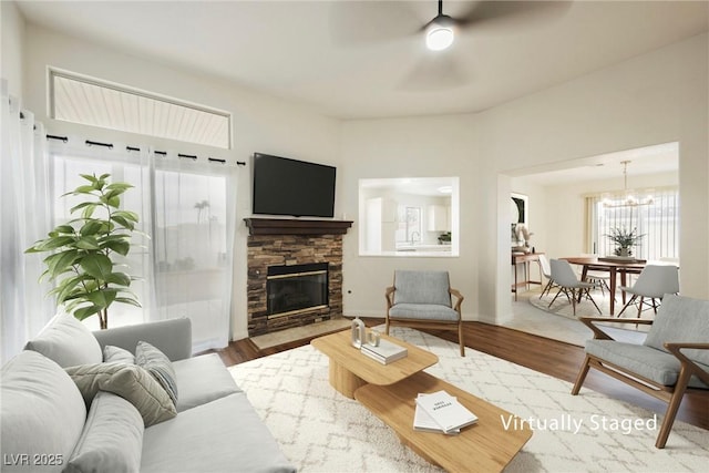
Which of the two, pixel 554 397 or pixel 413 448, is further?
pixel 554 397

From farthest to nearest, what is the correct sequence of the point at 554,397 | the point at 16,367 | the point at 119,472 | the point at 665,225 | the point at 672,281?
the point at 665,225 > the point at 672,281 > the point at 554,397 > the point at 16,367 > the point at 119,472

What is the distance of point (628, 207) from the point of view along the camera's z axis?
6309 millimetres

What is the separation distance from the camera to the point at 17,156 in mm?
1954

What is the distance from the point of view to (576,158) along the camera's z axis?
335 cm

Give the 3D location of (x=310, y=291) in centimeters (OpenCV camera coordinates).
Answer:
(-64, 81, 427)

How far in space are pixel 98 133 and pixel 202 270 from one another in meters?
1.61

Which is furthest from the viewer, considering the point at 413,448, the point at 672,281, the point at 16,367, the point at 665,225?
the point at 665,225

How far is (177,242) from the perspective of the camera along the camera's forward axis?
3094 millimetres

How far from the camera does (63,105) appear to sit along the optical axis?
2.66m

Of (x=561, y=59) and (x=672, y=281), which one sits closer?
(x=561, y=59)

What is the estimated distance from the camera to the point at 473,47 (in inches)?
107

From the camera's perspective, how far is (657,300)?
5062mm

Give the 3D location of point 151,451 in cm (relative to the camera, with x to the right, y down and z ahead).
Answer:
(-83, 88, 120)

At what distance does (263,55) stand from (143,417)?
120 inches

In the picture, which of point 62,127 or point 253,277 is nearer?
point 62,127

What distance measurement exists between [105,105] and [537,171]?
504 centimetres

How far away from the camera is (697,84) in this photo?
256 centimetres

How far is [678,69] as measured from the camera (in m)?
2.66

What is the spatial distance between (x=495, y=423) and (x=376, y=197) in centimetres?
510

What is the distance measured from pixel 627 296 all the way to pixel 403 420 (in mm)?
6608

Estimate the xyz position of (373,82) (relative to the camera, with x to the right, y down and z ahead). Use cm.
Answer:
(23, -179, 339)

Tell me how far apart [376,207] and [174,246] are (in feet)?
12.0
